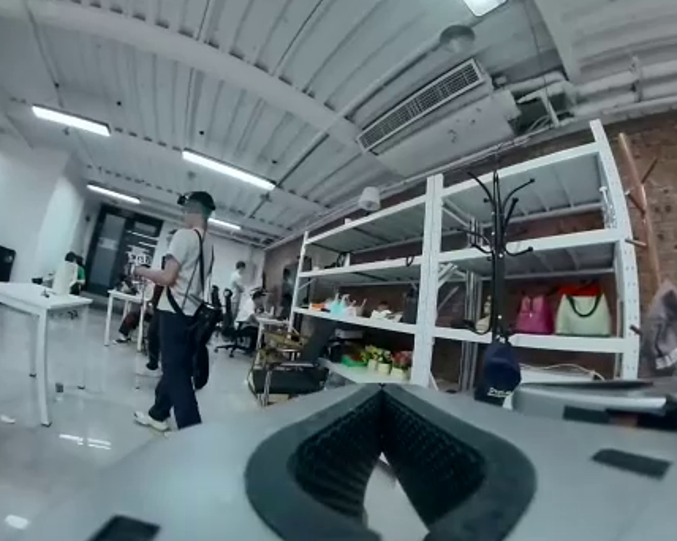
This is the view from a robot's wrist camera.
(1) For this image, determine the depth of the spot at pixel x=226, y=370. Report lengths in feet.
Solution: ~10.4 feet
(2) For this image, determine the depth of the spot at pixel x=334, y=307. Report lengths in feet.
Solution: ~7.5 feet
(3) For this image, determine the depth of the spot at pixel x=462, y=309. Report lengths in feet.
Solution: ~5.7 feet
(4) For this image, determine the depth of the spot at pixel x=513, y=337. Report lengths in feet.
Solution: ~2.8 feet
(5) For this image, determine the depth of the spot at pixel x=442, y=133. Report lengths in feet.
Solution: ~5.5 feet
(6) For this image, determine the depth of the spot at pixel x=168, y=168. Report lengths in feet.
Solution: ~12.0 feet
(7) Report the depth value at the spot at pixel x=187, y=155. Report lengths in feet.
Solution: ~8.4 feet
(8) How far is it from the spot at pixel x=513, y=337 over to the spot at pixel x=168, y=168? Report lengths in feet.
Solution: ~16.9 feet
